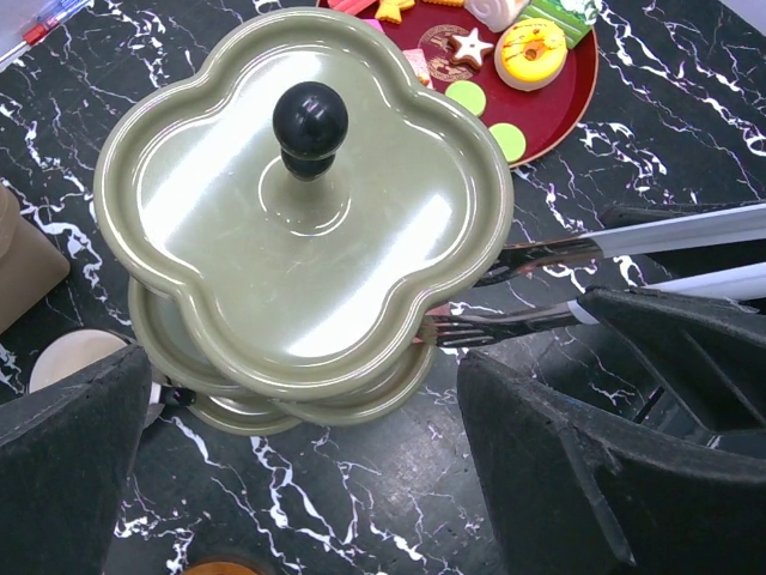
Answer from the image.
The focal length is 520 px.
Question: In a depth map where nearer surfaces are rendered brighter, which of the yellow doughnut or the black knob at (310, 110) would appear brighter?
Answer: the black knob

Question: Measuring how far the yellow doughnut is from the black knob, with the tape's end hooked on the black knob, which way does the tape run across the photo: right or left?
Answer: right

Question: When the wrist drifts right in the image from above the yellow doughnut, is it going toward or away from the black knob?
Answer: away from

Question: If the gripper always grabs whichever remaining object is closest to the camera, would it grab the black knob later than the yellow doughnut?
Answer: no

